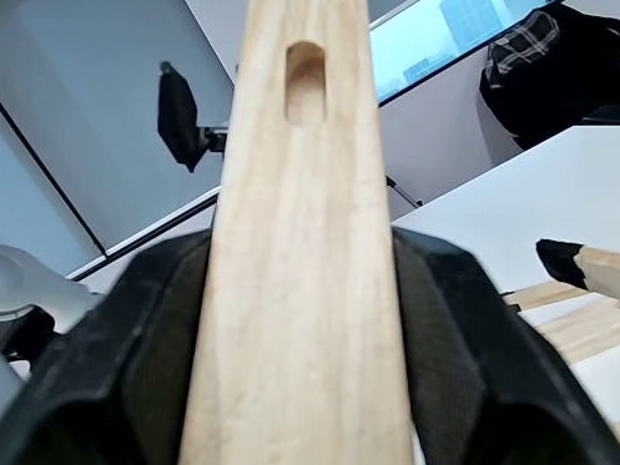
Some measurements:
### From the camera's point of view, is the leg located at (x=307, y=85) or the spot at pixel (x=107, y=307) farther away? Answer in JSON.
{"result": "leg located at (x=307, y=85)"}

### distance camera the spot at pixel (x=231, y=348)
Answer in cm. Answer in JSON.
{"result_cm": 6.9}

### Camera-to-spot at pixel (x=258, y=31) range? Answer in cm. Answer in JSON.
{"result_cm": 9.9}

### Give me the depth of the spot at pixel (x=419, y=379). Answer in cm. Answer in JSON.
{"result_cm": 6.8}

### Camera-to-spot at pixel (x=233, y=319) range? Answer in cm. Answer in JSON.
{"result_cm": 7.1}

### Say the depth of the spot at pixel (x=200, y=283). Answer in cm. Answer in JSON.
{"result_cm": 7.5}

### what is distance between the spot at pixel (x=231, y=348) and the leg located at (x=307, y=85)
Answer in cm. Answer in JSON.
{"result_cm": 6.8}

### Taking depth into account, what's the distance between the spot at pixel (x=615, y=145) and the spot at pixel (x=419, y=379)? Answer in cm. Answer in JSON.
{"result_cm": 76.5}

